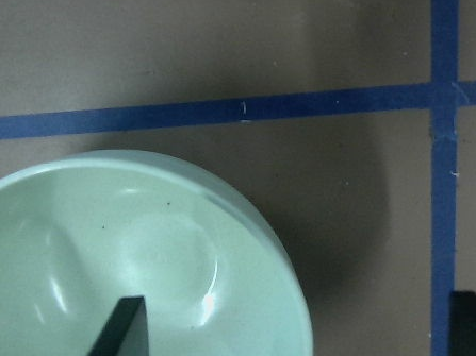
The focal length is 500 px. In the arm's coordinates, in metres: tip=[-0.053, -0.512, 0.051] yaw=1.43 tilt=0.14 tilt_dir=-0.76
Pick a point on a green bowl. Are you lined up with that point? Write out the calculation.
Green bowl: at (76, 275)
Going straight down, the gripper lands at: (294, 304)
Error right in the image ≈ -0.100 m
Error up in the image ≈ -0.021 m (as if seen from straight overhead; perspective puts the point's pixel above the landing spot)
Image right, in the arm's axes = (cos(yaw), sin(yaw)) = (cos(1.43), sin(1.43)) = (0.140, 0.990)
Image up, in the arm's axes = (-sin(yaw), cos(yaw)) = (-0.990, 0.140)
Move = error right × image right + error up × image up = -0.100 × (0.140, 0.990) + (-0.021) × (-0.990, 0.140) = (0.007, -0.102) m
New position = tip + move = (-0.053, -0.512) + (0.007, -0.102) = (-0.046, -0.614) m
Distance to move = √(0.007² + (-0.102)²) = 0.102 m
Lined up (within 0.02 m)? 0.102 ≥ 0.02, so no
